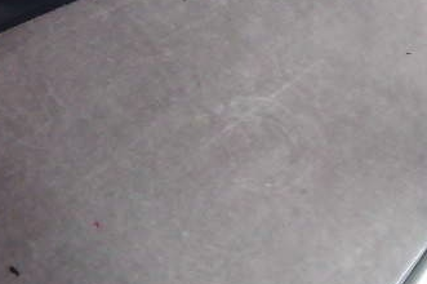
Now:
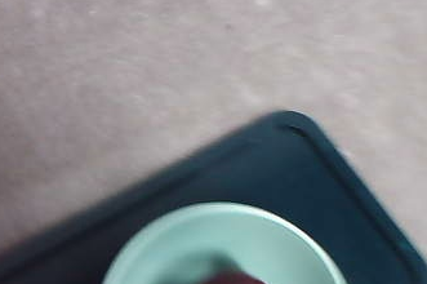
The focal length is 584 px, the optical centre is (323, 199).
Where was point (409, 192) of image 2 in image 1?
out of view
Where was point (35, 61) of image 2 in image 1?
out of view
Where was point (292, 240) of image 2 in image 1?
out of view
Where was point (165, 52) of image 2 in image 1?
out of view
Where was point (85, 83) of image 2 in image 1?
out of view
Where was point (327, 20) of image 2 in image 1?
out of view
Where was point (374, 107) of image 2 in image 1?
out of view
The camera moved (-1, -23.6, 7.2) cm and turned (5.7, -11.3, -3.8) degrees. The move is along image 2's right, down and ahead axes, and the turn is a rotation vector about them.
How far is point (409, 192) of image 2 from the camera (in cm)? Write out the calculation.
Same point in image 1: out of view, so can't triangulate
Depth ≈ 41.7 cm
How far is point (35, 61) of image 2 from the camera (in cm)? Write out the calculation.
Same point in image 1: out of view, so can't triangulate
Depth ≈ 35.4 cm
